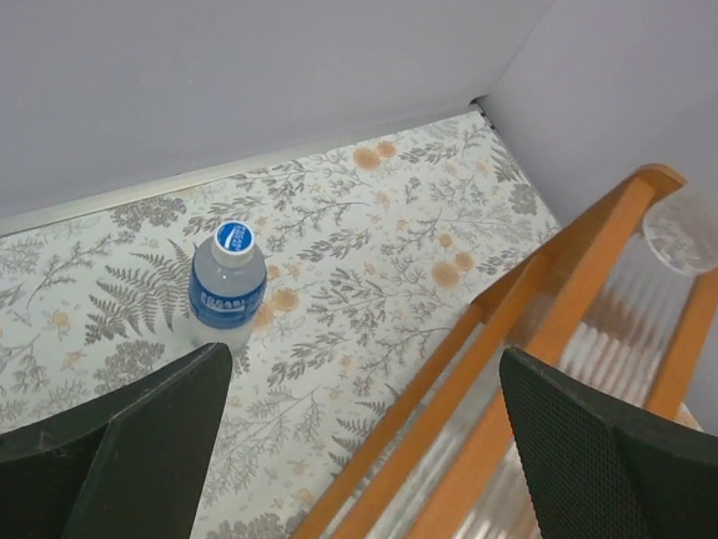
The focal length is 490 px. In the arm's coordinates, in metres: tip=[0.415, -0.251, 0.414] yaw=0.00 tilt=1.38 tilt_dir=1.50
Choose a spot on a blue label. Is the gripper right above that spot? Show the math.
Blue label: at (216, 310)
Going straight down, the gripper lands at: (228, 493)
Error right in the image ~ -0.040 m
Error up in the image ~ 0.125 m
Image right, in the arm's axes = (cos(yaw), sin(yaw)) = (cos(0.00), sin(0.00)) = (1.000, 0.000)
Image up, in the arm's axes = (-sin(yaw), cos(yaw)) = (0.000, 1.000)
Move = error right * image right + error up * image up = -0.040 * (1.000, 0.000) + 0.125 * (0.000, 1.000) = (-0.040, 0.125) m
Goal = tip + move = (0.415, -0.251) + (-0.040, 0.125) = (0.375, -0.126) m
Length of the move = sqrt((-0.040)**2 + 0.125**2) = 0.131 m
Lined up (within 0.02 m)? 0.131 >= 0.02, so no
